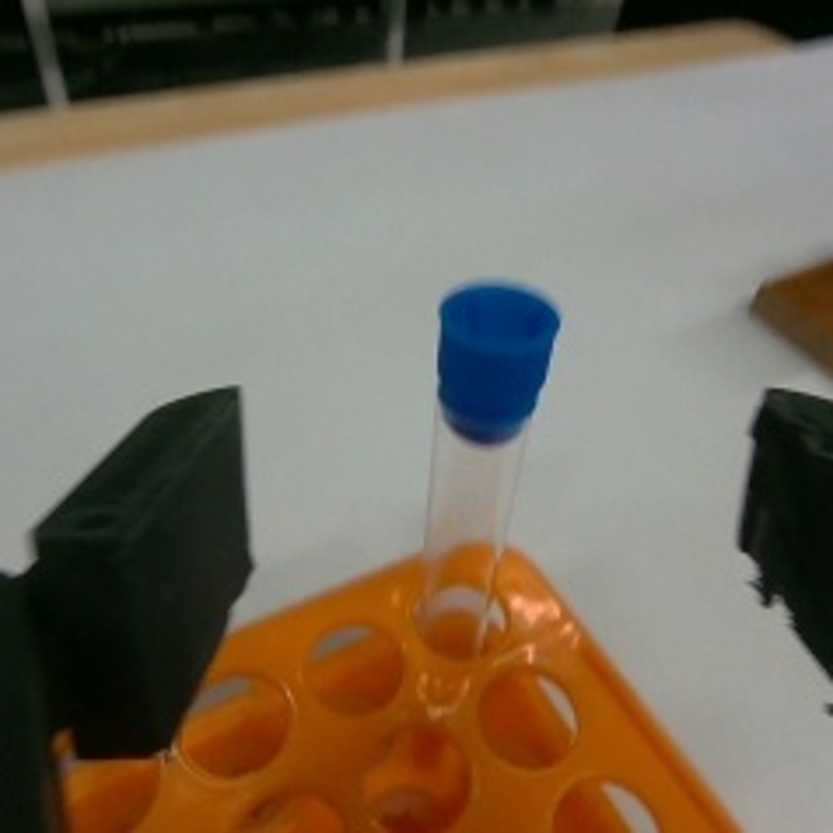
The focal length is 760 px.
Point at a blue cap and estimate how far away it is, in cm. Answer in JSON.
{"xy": [502, 320], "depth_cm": 10.6}
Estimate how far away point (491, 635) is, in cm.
14.6
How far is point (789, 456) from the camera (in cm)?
8.6
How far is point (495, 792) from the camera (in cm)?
12.5
